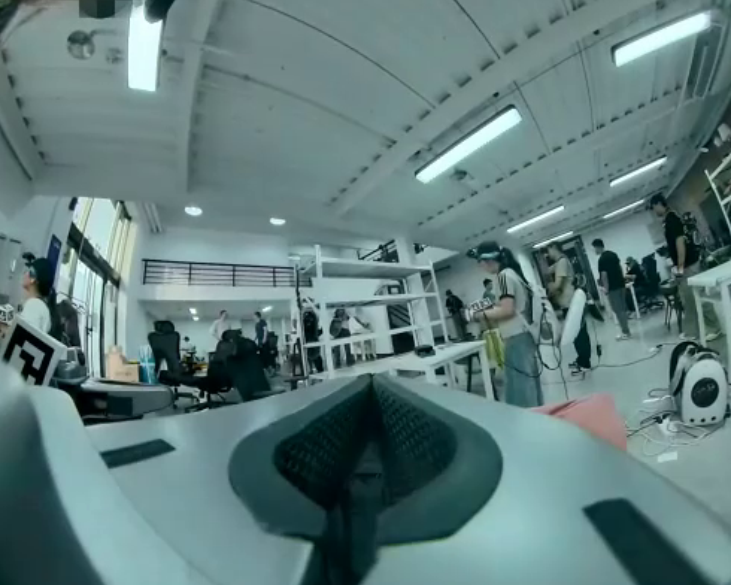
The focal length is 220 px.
farther object (point [502, 103] | point [336, 208])	point [336, 208]
depth order point [249, 193] vs point [191, 106] - farther	point [249, 193]
point [194, 148] or point [387, 193] farther away	point [387, 193]
point [533, 94] distance from lens	141 cm
true distance point [336, 208] to point [533, 94]	281 cm
